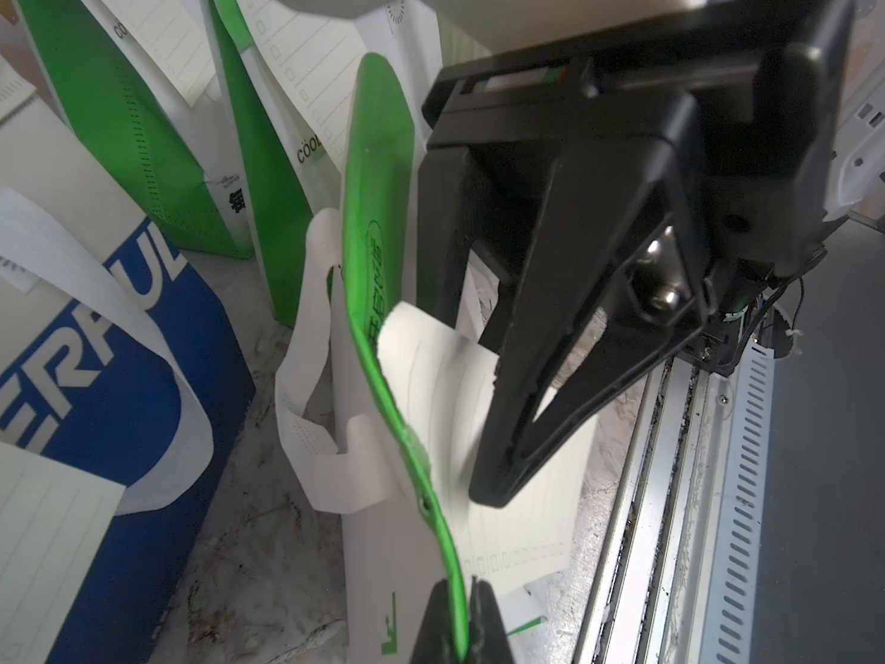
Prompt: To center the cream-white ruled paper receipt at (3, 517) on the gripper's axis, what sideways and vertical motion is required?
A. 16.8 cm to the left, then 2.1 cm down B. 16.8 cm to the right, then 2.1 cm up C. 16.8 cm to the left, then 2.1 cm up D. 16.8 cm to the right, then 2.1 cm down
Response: A

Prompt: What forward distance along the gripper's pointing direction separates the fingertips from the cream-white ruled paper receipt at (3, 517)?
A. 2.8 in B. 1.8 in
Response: B

